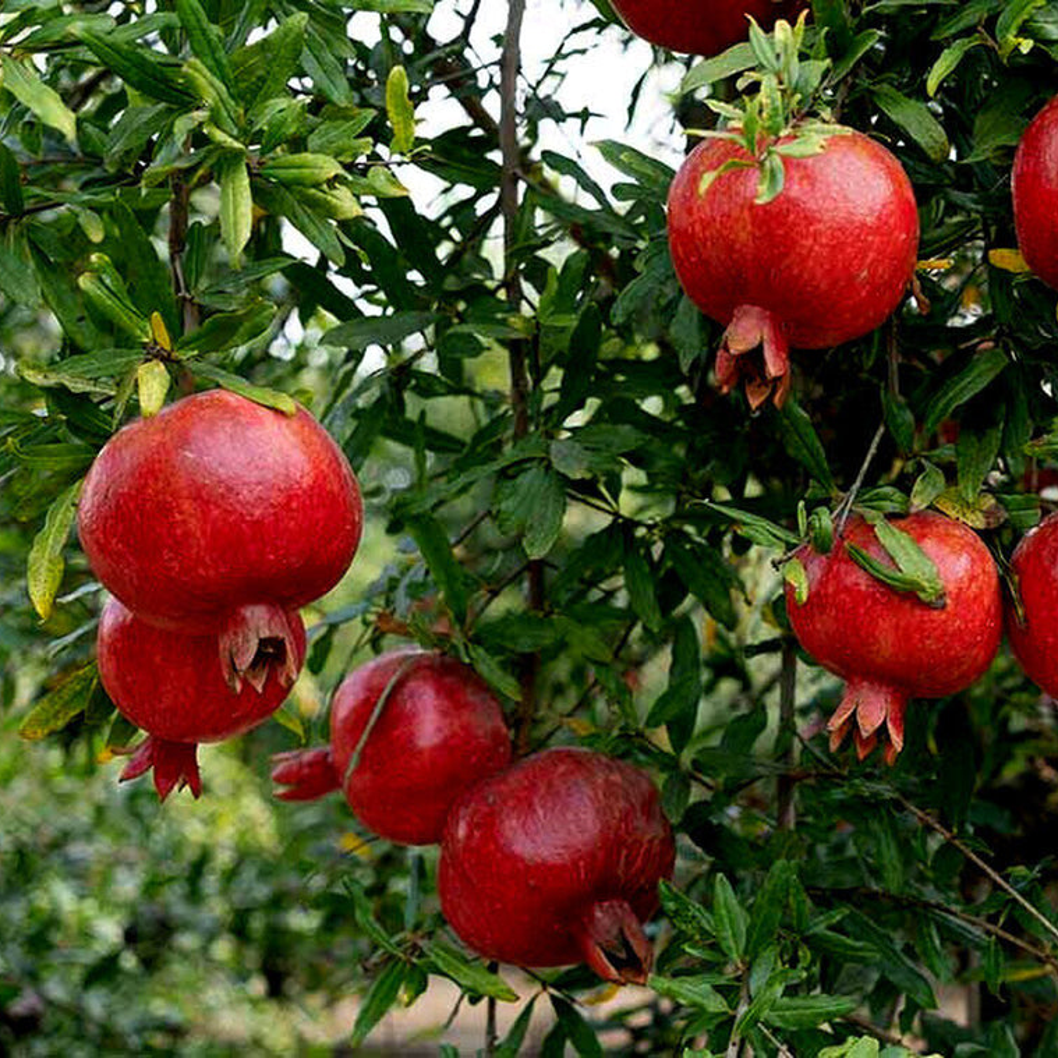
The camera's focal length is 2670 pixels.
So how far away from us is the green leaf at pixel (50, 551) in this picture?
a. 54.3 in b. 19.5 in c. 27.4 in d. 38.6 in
d. 38.6 in
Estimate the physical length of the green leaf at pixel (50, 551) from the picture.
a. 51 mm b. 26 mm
a. 51 mm
